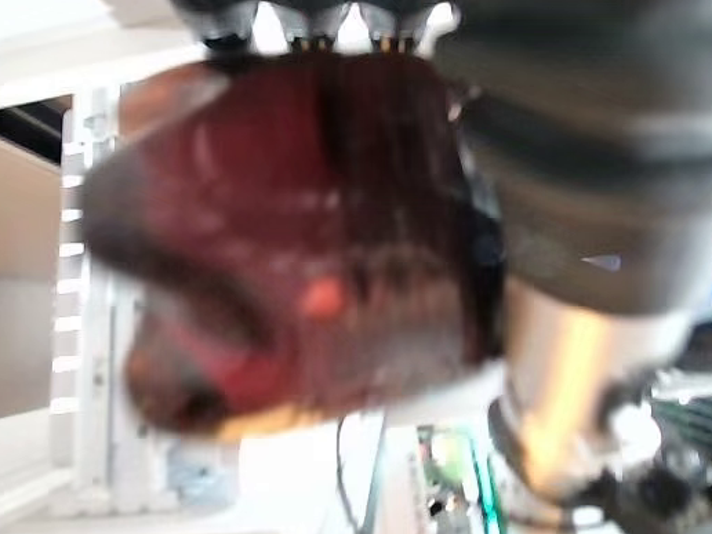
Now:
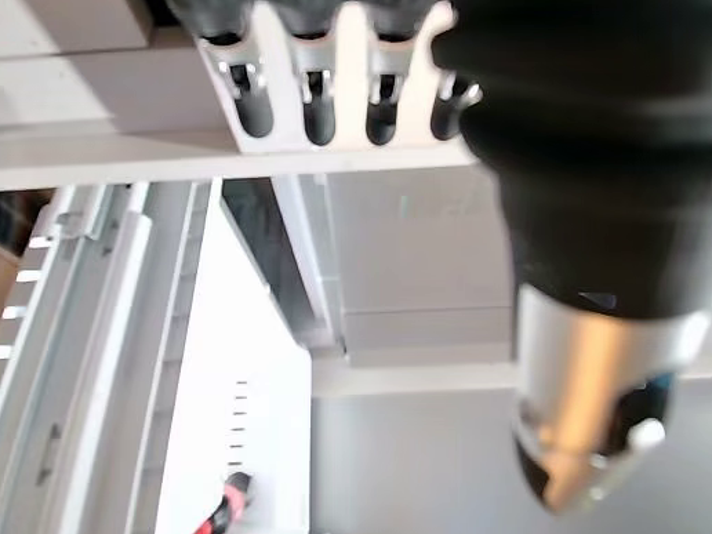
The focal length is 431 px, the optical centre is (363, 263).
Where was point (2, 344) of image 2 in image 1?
[69, 243]
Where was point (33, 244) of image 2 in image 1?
[68, 151]
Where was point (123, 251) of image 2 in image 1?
hidden
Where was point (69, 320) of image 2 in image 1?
hidden
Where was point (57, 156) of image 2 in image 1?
[70, 59]
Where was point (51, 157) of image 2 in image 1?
[65, 61]
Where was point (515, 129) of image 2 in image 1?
on the gripper
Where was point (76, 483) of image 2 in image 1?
hidden
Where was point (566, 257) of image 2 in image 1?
on the gripper
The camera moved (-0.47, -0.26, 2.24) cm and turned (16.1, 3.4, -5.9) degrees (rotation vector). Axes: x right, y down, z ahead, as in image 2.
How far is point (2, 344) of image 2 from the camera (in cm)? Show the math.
In image 1: (69, 243)
Lens distortion: small
With the camera's turn undone = (69, 243) rotated by (-16.1, -3.4, 5.9) degrees = (22, 334)
Parallax in x = 22 - 2 = 20 px
Pixels from centre = 22 - 363 = -341 px
Depth = (focal length × move right - pixels from centre × move ahead) / parallax = (431 × (-0.47) - (-341) × 2.24) / 20 = (-202.57 - (-763.84)) / 20 = 561.27 / 20 = 28.1 cm
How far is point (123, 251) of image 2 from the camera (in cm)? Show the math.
In image 1: hidden, so can't triangulate
Depth ≈ 28.4 cm
